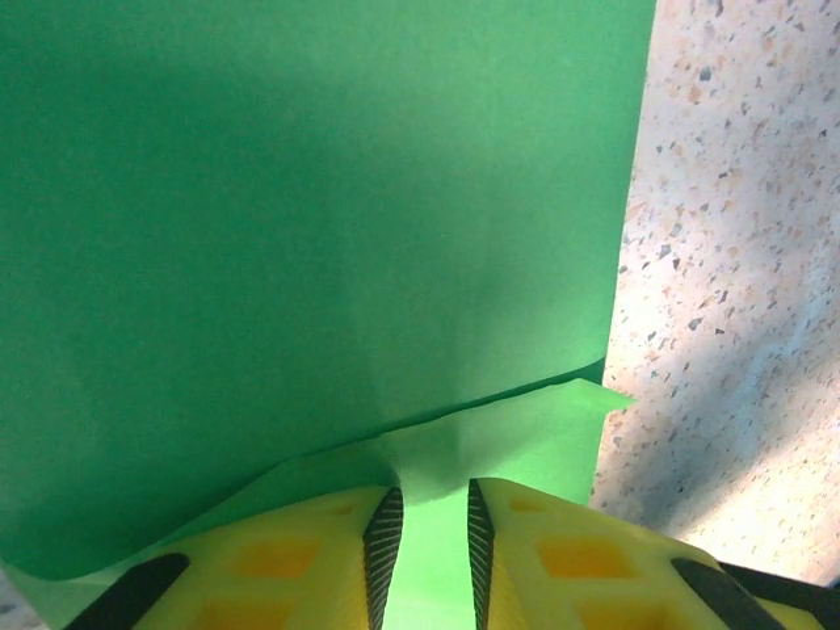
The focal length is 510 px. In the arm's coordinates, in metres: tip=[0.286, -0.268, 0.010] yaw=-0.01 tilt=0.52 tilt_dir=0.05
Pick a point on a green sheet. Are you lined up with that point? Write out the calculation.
Green sheet: at (534, 439)
Going straight down, the gripper lands at: (419, 492)
Error right in the picture ~ 0.027 m
Error up in the picture ~ 0.002 m
Picture right, in the arm's axes = (cos(yaw), sin(yaw)) = (cos(-0.01), sin(-0.01)) = (1.000, -0.010)
Picture up, in the arm's axes = (-sin(yaw), cos(yaw)) = (0.010, 1.000)
Move = error right * picture right + error up * picture up = 0.027 * (1.000, -0.010) + 0.002 * (0.010, 1.000) = (0.027, 0.002) m
Target = tip + move = (0.286, -0.268) + (0.027, 0.002) = (0.313, -0.266) m
Length of the move = sqrt(0.027**2 + 0.002**2) = 0.027 m
Lined up (within 0.02 m)? 0.027 >= 0.02, so no
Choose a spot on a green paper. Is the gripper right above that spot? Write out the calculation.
Green paper: at (302, 229)
Going straight down, the gripper lands at: (419, 492)
Error right in the picture ~ -0.017 m
Error up in the picture ~ 0.053 m
Picture right, in the arm's axes = (cos(yaw), sin(yaw)) = (cos(-0.01), sin(-0.01)) = (1.000, -0.010)
Picture up, in the arm's axes = (-sin(yaw), cos(yaw)) = (0.010, 1.000)
Move = error right * picture right + error up * picture up = -0.017 * (1.000, -0.010) + 0.053 * (0.010, 1.000) = (-0.016, 0.053) m
Target = tip + move = (0.286, -0.268) + (-0.016, 0.053) = (0.270, -0.215) m
Length of the move = sqrt((-0.016)**2 + 0.053**2) = 0.055 m
Lined up (within 0.02 m)? 0.055 >= 0.02, so no
